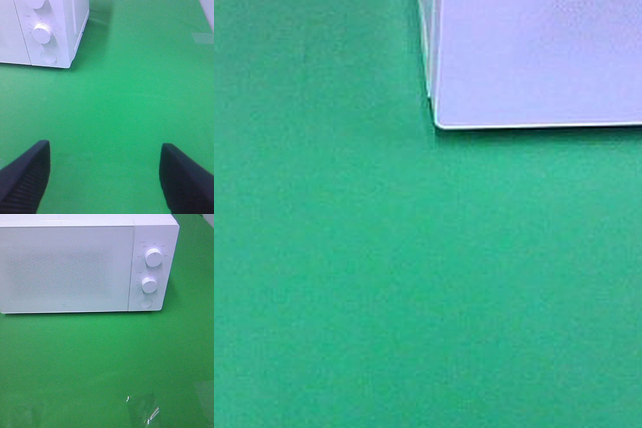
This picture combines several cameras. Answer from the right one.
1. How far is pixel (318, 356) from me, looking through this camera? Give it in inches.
Looks like 17in.
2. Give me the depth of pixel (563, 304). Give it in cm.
About 47cm.
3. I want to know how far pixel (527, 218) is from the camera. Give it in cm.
Roughly 51cm.
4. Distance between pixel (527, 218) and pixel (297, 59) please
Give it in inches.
They're about 9in apart.
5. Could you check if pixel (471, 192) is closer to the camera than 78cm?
yes
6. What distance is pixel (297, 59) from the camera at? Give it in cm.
Approximately 62cm.
